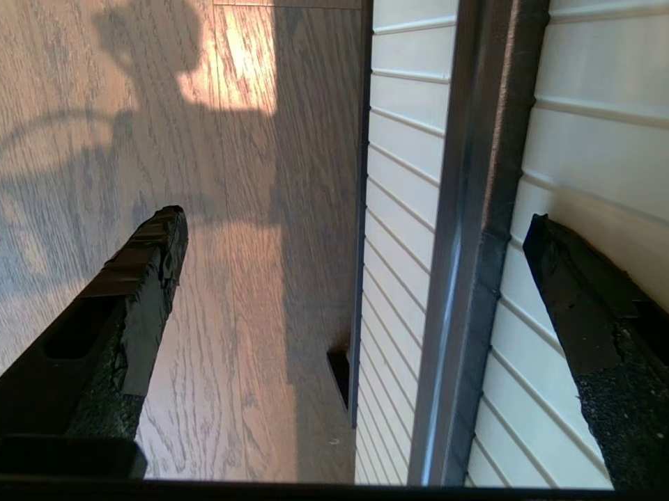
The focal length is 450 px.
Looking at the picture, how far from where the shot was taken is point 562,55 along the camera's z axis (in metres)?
0.119

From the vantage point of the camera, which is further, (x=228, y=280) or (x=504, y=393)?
(x=228, y=280)

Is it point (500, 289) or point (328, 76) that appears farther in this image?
point (328, 76)

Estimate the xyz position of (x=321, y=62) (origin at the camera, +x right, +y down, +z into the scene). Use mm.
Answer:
(-11, -157, 373)

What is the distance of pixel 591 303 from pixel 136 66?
35.5 cm

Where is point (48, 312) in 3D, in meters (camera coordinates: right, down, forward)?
(-0.262, 0.057, 0.397)

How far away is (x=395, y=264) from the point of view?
0.816 ft

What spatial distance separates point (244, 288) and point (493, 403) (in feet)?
1.019

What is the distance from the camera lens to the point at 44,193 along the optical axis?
14.06 inches

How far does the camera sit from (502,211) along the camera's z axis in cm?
14.2

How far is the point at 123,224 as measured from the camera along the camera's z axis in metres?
0.383

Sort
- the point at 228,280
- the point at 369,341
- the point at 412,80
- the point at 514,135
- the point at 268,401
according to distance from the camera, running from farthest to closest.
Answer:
1. the point at 268,401
2. the point at 228,280
3. the point at 369,341
4. the point at 412,80
5. the point at 514,135

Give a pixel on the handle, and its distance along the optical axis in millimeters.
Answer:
(475, 209), 144 millimeters

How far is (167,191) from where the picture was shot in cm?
38.1

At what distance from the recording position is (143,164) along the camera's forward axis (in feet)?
1.209

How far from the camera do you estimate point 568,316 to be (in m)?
0.105

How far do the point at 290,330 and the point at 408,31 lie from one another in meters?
0.326

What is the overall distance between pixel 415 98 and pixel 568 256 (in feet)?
0.400
